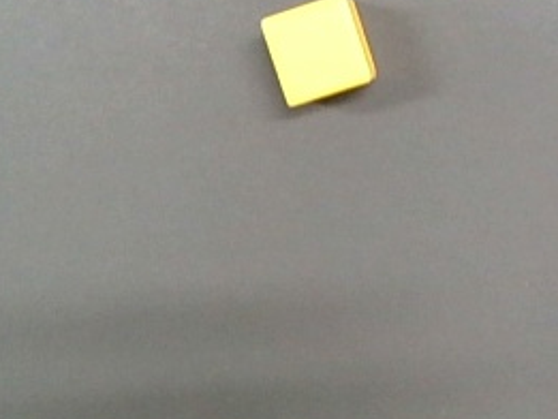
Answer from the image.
Camera distance of the spot at pixel (86, 355) in millimeters? Reply in plain English.

Approximately 571mm.

Looking at this photo, what's the depth of the spot at pixel (505, 195) in millimeters? Reply in plain English.

Estimated at 503mm.

Where along the depth axis is the spot at pixel (400, 88), counting from the camera in millimeters? Reply in plain English.

503mm from the camera.

